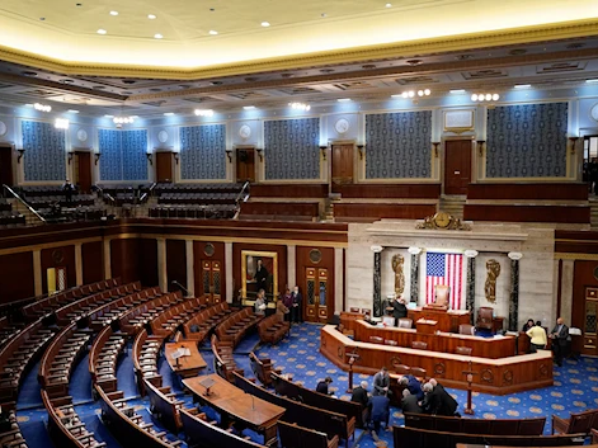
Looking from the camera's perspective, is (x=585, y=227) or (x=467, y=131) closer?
(x=585, y=227)

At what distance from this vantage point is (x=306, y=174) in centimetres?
2154

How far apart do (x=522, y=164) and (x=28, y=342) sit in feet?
52.3

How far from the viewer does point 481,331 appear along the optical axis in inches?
601

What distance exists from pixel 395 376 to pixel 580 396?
13.3 feet

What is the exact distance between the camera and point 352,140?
20.5m

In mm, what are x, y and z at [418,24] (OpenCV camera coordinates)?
(3051, -5103, 13589)

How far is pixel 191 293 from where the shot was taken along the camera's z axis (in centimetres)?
2021

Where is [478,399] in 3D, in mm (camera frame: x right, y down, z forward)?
(3941, 3859, 11727)

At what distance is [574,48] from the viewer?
13.2m

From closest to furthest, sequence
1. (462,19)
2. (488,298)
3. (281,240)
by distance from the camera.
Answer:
(462,19)
(488,298)
(281,240)

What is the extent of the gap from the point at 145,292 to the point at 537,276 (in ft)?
39.5

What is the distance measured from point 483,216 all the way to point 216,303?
881cm

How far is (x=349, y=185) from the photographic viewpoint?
781 inches

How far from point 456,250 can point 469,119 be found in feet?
17.9

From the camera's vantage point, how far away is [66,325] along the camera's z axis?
13970 millimetres

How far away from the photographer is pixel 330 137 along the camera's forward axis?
68.6 feet

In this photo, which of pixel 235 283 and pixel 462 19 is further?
pixel 235 283

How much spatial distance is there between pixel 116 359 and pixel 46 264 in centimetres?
752

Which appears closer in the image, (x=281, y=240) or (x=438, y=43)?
(x=438, y=43)

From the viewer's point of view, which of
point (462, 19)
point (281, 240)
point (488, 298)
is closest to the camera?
point (462, 19)

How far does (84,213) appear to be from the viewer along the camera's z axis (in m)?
19.3

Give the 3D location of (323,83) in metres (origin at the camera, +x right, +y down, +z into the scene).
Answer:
(0.76, -4.44, 16.66)
